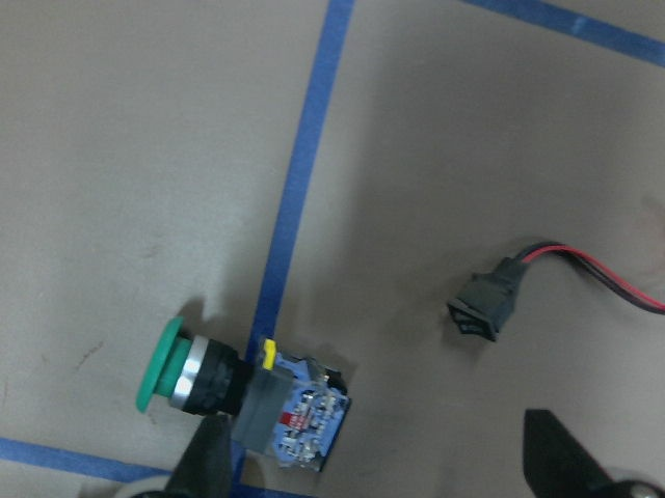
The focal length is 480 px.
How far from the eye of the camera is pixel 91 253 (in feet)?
0.65

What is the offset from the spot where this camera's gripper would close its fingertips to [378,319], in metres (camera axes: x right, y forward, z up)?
(0.007, 0.054, 0.027)

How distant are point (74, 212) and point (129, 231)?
2.3cm

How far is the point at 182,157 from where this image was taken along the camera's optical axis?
198mm

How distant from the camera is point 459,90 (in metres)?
0.20

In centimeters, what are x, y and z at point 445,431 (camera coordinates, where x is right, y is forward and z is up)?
(5.1, 22.5, -8.4)

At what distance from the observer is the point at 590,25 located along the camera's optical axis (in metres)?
0.21

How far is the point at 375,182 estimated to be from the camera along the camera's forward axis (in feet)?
0.68

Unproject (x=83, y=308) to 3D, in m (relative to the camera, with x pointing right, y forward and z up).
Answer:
(-0.105, 0.202, -0.024)

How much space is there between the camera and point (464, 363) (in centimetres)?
22.1

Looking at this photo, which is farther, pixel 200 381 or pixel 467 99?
pixel 467 99

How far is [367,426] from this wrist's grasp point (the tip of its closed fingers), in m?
0.07

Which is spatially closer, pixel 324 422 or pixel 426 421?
pixel 324 422

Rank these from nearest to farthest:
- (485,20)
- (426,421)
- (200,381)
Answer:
(200,381) < (485,20) < (426,421)

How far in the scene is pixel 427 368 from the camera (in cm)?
22.0

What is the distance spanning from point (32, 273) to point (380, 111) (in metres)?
0.16

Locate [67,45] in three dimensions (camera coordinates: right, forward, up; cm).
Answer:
(-10.5, 18.8, 8.1)

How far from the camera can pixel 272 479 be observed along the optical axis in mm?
220

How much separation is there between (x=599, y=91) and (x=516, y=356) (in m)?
0.12

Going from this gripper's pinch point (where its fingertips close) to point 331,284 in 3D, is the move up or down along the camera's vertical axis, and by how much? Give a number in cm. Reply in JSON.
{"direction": "up", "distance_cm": 4.3}

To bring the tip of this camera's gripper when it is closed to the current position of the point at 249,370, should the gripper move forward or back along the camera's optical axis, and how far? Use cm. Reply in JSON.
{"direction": "forward", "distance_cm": 3.0}

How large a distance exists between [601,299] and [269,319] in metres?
0.15

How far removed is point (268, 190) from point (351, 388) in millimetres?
96

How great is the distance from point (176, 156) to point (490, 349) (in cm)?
16.2

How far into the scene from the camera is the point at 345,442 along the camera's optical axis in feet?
0.72

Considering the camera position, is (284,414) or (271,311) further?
(271,311)

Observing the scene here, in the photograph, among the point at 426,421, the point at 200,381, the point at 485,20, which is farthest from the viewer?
the point at 426,421
